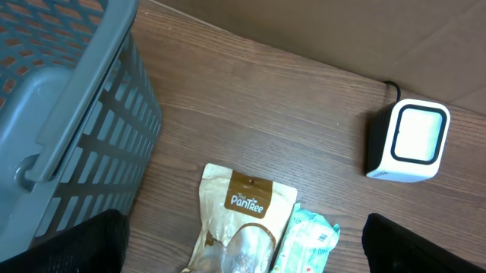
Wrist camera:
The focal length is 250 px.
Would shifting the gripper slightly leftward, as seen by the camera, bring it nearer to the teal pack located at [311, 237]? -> No
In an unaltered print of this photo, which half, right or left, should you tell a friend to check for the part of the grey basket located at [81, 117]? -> Left
